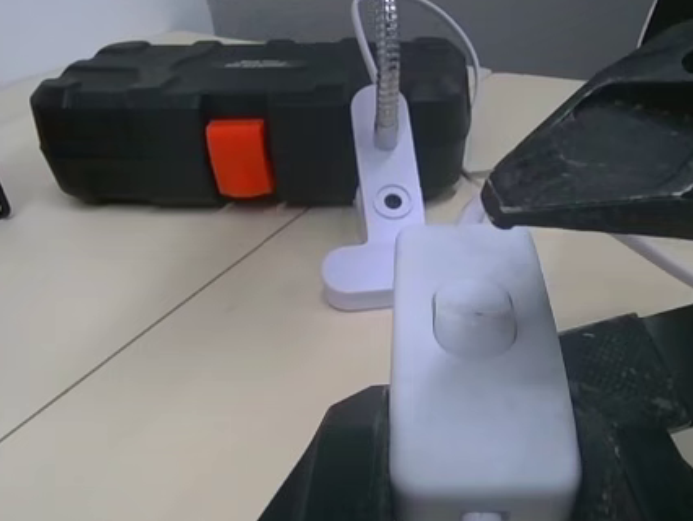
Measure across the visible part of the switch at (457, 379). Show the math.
Real size ~ 2.3 cm
Edges: (392, 379), (566, 379)
Apparent size = 566 - 392 = 174 px
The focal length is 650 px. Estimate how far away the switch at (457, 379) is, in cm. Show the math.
Depth = focal length * real size / apparent size = 650 * 2.3 / 174 = 8.6 cm
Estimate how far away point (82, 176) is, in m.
0.376
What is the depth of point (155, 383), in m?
0.256
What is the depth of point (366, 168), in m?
0.312
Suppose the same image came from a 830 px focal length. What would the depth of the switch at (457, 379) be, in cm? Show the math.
Depth = focal length * real size / apparent size = 830 * 2.3 / 174 = 11.0 cm
